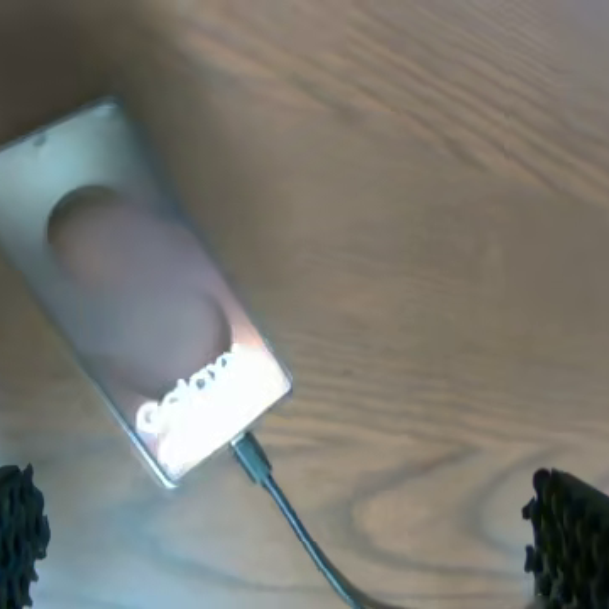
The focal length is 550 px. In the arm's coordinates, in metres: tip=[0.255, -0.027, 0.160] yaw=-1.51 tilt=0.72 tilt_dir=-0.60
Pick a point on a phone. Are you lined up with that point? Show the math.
Phone: pixel (68, 193)
Going straight down, the gripper lands at: (115, 412)
Offset right in the image ≈ -0.024 m
Offset up in the image ≈ 0.095 m
Image right, in the arm's axes = (cos(yaw), sin(yaw)) = (cos(-1.51), sin(-1.51)) = (0.061, -0.998)
Image up, in the arm's axes = (-sin(yaw), cos(yaw)) = (0.998, 0.061)
Move = offset right · image right + offset up · image up = -0.024 · (0.061, -0.998) + 0.095 · (0.998, 0.061) = (0.093, 0.030) m
New position = tip + move = (0.255, -0.027) + (0.093, 0.030) = (0.348, 0.003) m
Length of the move = √(0.093² + 0.030²) = 0.098 m
Lined up (within 0.02 m)? 0.098 ≥ 0.02, so no
